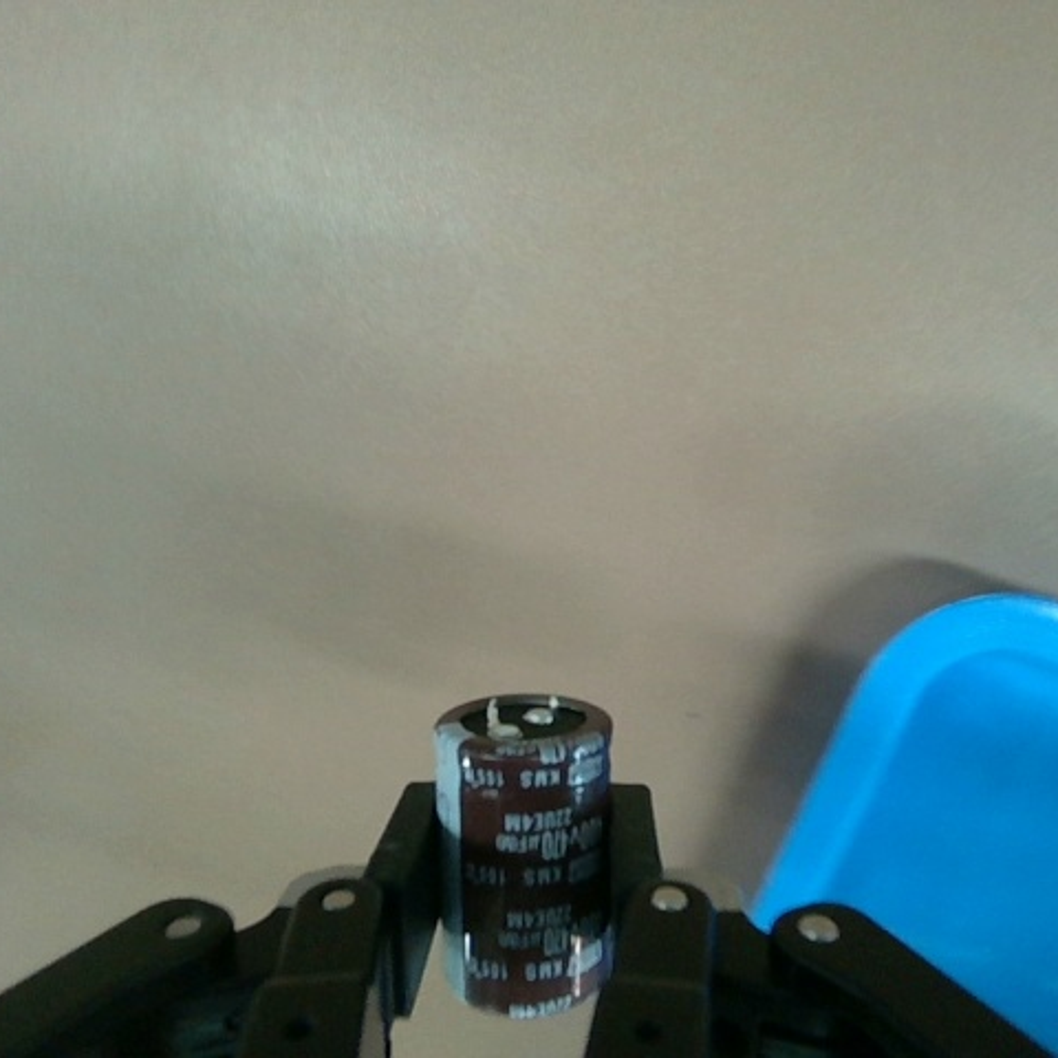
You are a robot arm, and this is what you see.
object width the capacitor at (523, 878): 2.7 centimetres
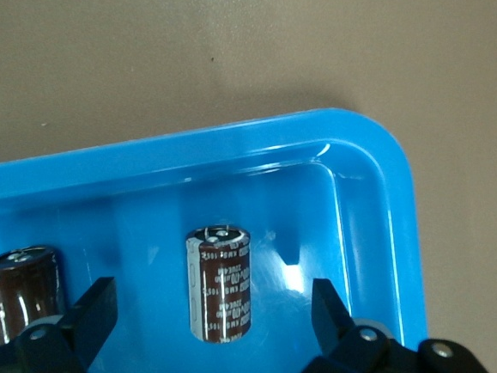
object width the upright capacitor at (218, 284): 2.8 centimetres
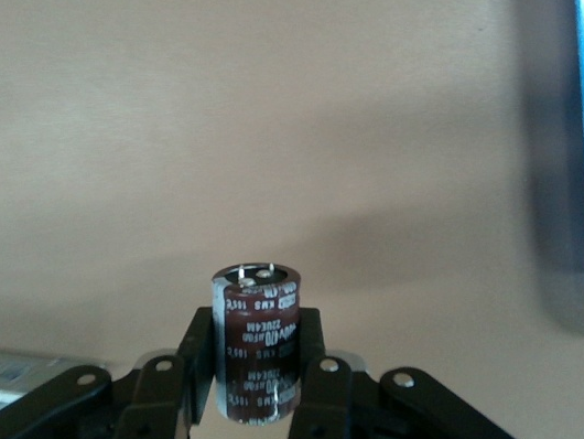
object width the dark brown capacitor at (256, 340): 2.7 centimetres
